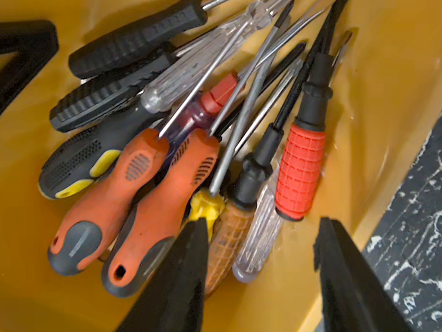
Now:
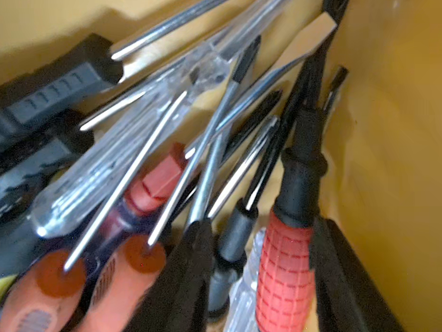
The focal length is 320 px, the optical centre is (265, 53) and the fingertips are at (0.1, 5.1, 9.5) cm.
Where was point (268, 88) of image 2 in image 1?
[297, 35]
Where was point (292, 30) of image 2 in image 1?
out of view
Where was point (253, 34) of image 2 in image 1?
out of view
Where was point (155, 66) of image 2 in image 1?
[224, 19]
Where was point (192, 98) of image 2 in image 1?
[248, 34]
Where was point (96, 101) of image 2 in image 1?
[184, 39]
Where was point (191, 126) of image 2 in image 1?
[242, 62]
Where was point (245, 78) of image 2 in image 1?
[282, 25]
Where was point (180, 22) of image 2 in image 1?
out of view
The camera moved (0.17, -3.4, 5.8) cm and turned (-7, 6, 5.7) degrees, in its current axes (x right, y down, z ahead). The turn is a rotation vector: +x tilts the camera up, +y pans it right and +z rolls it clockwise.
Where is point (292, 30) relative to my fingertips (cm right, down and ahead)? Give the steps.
Match in image 1: out of view, so can't triangulate
Estimated depth ~ 10.2 cm
Right of the camera = (x - centre x) * depth / focal length = (292 - 265) * 10.2 / 320 = 0.9 cm
Down from the camera = (y - centre y) * depth / focal length = (30 - 53) * 10.2 / 320 = -0.7 cm
Offset = (right, down, depth) - fingertips = (0.9, -0.7, 10.2) - (0.1, 5.1, 9.5) = (0.8, -5.8, 0.7) cm
Is that point where the fingertips would close? no
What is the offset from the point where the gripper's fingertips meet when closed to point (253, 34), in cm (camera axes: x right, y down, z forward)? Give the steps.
Match in image 1: out of view, so can't triangulate
Estimated depth ~ 9.7 cm
Right of the camera = (x - centre x) * depth / focal length = (253 - 265) * 9.7 / 320 = -0.4 cm
Down from the camera = (y - centre y) * depth / focal length = (34 - 53) * 9.7 / 320 = -0.6 cm
Offset = (right, down, depth) - fingertips = (-0.4, -0.6, 9.7) - (0.1, 5.1, 9.5) = (-0.5, -5.7, 0.2) cm
Is that point where the fingertips would close? no
